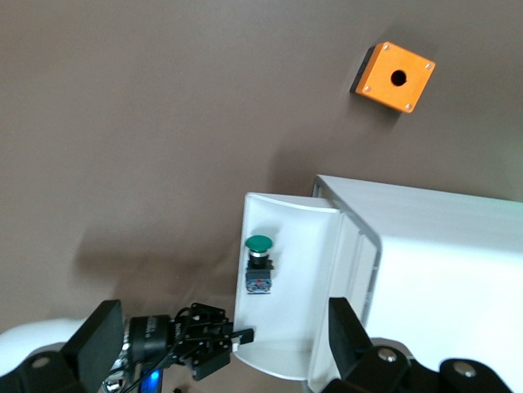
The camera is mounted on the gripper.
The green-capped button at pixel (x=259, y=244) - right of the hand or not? yes
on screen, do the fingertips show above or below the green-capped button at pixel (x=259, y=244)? below
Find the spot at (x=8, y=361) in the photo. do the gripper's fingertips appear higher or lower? higher
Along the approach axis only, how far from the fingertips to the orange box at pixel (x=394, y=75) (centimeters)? 33.7
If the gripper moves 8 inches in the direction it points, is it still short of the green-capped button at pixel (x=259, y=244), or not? yes
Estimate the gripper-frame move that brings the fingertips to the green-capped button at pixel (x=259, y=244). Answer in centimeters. right: 2.9, then down: 6.8, then forward: 30.9
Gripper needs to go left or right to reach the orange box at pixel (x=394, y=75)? right
